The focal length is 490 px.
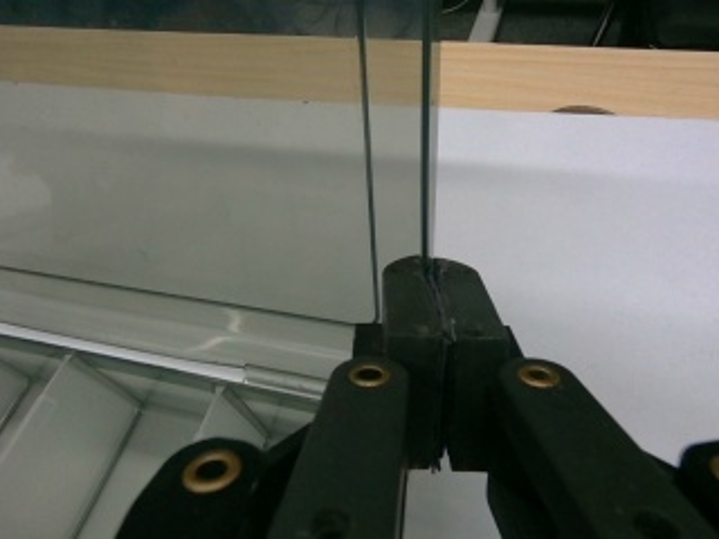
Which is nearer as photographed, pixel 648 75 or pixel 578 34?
pixel 648 75

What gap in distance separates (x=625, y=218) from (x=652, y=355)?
5.9cm

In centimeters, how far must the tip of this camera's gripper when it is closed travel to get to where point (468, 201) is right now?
10.6

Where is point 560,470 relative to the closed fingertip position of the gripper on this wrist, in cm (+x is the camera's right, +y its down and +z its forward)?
(0.7, 1.6, -5.9)

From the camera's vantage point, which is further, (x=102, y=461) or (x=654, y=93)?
(x=654, y=93)

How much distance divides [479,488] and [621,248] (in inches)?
4.13

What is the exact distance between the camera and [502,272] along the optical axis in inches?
7.22

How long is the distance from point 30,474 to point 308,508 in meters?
0.123

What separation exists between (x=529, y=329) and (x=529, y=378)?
106mm

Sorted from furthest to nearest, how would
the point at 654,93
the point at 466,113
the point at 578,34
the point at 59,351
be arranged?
the point at 578,34, the point at 654,93, the point at 466,113, the point at 59,351

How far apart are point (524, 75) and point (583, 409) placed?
0.270m

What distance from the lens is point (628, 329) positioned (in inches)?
6.39

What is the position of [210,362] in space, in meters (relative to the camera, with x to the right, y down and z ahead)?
(-0.040, 0.025, 0.135)

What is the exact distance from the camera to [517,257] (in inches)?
7.33

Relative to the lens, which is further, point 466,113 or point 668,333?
point 466,113

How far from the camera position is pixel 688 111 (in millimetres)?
249

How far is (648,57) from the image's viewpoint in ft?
0.915

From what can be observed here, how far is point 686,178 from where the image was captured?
19.4 cm

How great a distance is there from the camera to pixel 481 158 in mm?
219

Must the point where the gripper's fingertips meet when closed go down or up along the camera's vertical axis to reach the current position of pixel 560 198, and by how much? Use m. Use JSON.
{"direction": "up", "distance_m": 0.036}

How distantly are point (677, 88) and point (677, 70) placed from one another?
17 mm

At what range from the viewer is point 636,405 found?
148 mm

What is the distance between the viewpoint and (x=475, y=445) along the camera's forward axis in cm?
7.7

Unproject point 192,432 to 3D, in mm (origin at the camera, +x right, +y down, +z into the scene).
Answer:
(-56, 54, 166)

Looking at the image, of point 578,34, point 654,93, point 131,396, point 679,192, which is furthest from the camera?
point 578,34

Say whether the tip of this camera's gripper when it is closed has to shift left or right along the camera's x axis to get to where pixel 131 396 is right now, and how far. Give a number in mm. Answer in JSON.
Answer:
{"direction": "left", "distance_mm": 90}

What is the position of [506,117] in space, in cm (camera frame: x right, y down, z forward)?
(7.1, -7.3, 23.2)
